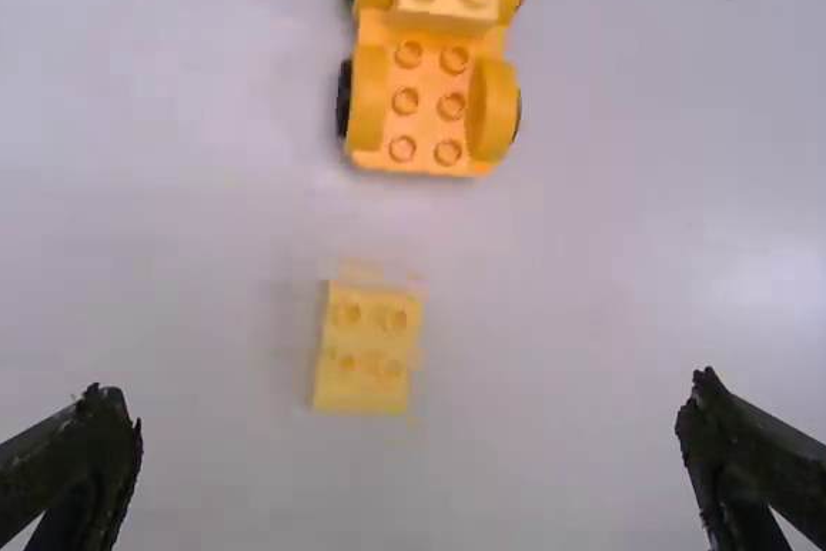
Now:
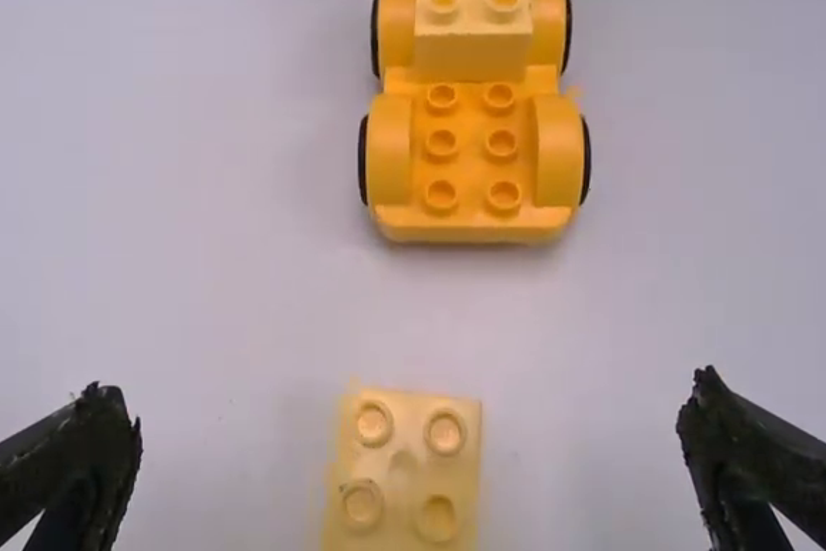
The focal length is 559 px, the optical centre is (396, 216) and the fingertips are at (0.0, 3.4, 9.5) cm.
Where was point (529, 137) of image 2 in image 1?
[476, 100]
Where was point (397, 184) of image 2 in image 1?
[371, 134]
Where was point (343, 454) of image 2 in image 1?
[332, 335]
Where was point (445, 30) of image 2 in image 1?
[425, 8]
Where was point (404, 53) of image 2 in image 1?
out of view
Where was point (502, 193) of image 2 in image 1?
[450, 149]
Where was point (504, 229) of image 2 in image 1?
[447, 174]
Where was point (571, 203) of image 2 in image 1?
[500, 157]
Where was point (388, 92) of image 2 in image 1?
[367, 39]
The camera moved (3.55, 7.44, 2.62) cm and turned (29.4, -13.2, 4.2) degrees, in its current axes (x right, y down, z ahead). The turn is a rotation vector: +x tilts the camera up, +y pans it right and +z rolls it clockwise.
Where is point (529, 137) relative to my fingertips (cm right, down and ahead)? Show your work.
Match in image 1: (476, 100)
Lens distortion: small
Corrected for the turn = (476, 100) rotated by (-29.4, 13.2, -4.2) degrees = (623, 386)
Shift in y = 386 - 137 = 249 px
Pixels from centre = 386 - 216 = 170 px
Depth = (focal length * move down - pixels from centre * move ahead) / shift = (559 * 7.44 - 170 * 2.62) / 249 = (4158.96 - 445.4) / 249 = 3713.56 / 249 = 14.9 cm
Right of the camera = (x - centre x) * depth / focal length = (529 - 396) * 14.9 / 559 = 3.5 cm
Down from the camera = (y - centre y) * depth / focal length = (137 - 216) * 14.9 / 559 = -2.1 cm
Offset = (right, down, depth) - fingertips = (3.5, -2.1, 14.9) - (0.0, 3.4, 9.5) = (3.5, -5.5, 5.4) cm
Between the fingers? no
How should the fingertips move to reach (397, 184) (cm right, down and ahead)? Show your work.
Match in image 1: (371, 134)
Lens distortion: small
Corrected for the turn = (371, 134) rotated by (-29.4, 13.2, -4.2) degrees = (511, 431)
Shift in y = 431 - 184 = 247 px
Pixels from centre = 431 - 216 = 215 px
Depth = (focal length * move down - pixels from centre * move ahead) / shift = (559 * 7.44 - 215 * 2.62) / 247 = (4158.96 - 563.3) / 247 = 3595.66 / 247 = 14.6 cm
Right of the camera = (x - centre x) * depth / focal length = (397 - 396) * 14.6 / 559 = 0.0 cm
Down from the camera = (y - centre y) * depth / focal length = (184 - 216) * 14.6 / 559 = -0.8 cm
Offset = (right, down, depth) - fingertips = (0.0, -0.8, 14.6) - (0.0, 3.4, 9.5) = (0.0, -4.2, 5.1) cm
Between the fingers? no
